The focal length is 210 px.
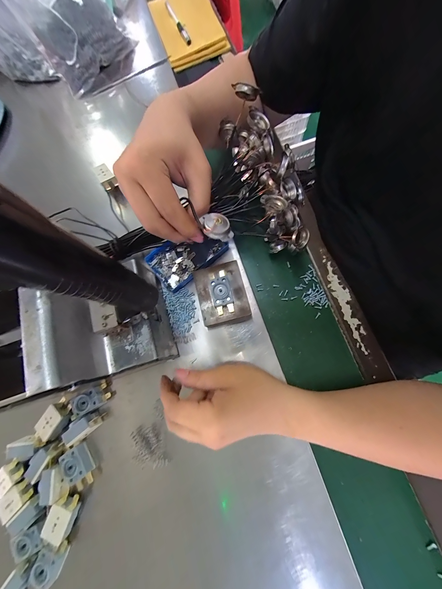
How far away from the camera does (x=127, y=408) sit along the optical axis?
0.302 meters

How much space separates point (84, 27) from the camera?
42.6 centimetres

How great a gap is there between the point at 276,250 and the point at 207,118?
0.187m

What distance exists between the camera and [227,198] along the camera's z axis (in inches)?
12.24

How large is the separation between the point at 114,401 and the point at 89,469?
0.265 feet

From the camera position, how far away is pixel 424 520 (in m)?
0.257

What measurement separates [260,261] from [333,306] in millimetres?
127

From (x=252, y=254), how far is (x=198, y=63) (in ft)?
1.518

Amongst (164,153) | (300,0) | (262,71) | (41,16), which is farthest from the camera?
(41,16)

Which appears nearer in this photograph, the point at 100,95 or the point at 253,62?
the point at 253,62

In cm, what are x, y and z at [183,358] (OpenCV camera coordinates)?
(-5.2, 9.0, 29.7)

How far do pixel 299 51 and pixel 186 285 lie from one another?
1.002ft

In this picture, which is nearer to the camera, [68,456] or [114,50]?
[68,456]

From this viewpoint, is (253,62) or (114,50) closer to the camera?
(253,62)

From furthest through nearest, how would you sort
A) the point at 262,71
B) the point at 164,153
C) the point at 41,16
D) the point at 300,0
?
the point at 41,16, the point at 262,71, the point at 300,0, the point at 164,153

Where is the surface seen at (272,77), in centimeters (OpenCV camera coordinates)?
(6.5, -27.3, 26.8)

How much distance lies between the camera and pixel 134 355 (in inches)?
8.96

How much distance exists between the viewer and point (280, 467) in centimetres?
26.2

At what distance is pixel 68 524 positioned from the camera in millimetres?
259

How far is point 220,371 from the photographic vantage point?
0.764ft

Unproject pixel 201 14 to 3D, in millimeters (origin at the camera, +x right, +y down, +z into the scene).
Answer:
(-56, -793, 602)

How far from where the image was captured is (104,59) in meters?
0.450

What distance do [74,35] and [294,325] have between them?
69.0cm
